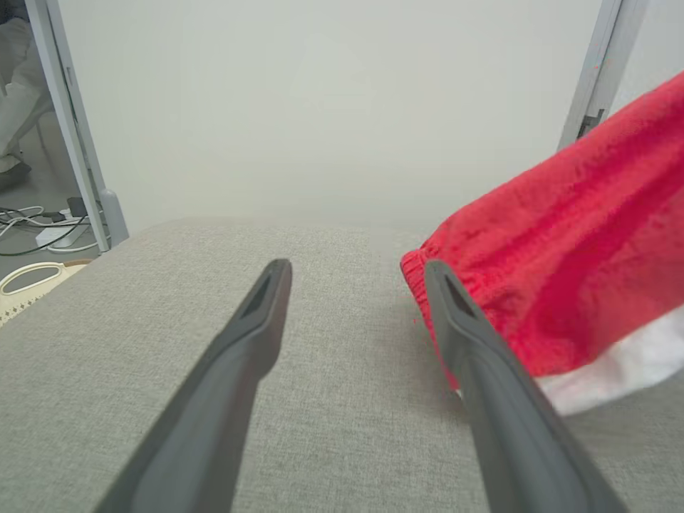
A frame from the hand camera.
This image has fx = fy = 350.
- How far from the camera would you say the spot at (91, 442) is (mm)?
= 205
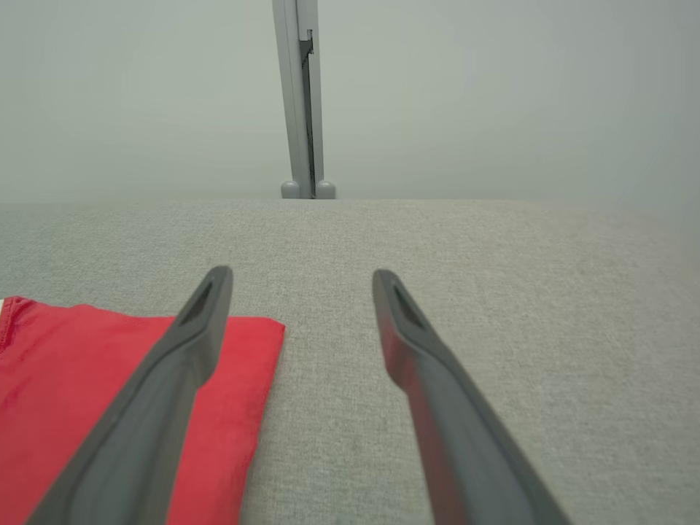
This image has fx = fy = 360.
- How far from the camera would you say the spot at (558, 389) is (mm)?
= 225
